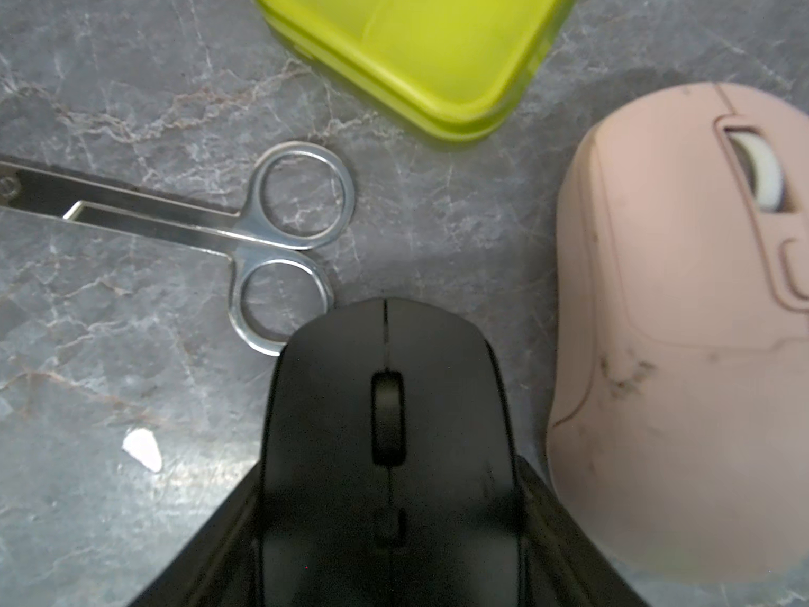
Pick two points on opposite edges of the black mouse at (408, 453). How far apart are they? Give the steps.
Physical size ≈ 5.5 cm
Edge pixels: (262, 453), (513, 453)
Size in the image = 513 - 262 = 251 px
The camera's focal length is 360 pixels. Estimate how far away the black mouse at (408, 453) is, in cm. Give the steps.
Depth = focal length · physical size / size in the image = 360 · 5.5 / 251 = 7.9 cm
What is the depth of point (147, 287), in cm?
9.7
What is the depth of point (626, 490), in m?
0.075
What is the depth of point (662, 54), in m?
0.096
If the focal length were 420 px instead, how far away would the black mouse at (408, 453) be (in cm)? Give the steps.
Depth = focal length · physical size / size in the image = 420 · 5.5 / 251 = 9.2 cm
